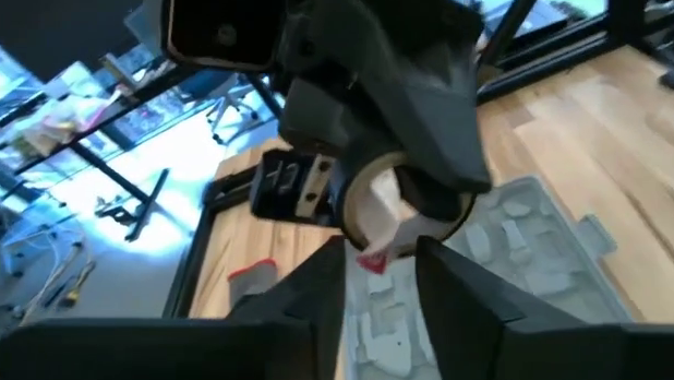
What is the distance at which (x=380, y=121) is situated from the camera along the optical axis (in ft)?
0.38

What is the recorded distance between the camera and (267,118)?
273.4cm

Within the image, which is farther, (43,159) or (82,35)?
(82,35)

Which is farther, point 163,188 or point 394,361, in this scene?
point 163,188

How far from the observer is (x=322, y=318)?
6.1 centimetres

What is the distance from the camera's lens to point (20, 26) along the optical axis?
8.195 ft

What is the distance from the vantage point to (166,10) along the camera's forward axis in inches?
5.07

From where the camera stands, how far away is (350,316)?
0.41 metres

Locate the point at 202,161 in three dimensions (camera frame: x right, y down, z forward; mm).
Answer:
(-1121, -240, 2963)

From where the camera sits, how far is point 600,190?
1.208ft

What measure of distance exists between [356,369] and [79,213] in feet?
12.29

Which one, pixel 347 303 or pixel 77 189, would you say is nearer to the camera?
pixel 347 303

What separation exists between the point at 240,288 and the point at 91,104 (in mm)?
2156

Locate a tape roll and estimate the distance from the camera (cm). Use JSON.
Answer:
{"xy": [376, 208], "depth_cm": 10.2}

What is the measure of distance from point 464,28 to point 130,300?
2470 mm

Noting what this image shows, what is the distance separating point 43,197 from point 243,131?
8.018 feet

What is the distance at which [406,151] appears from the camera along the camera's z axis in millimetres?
98

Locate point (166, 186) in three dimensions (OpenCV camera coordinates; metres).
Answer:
(-1.418, -0.031, 2.955)
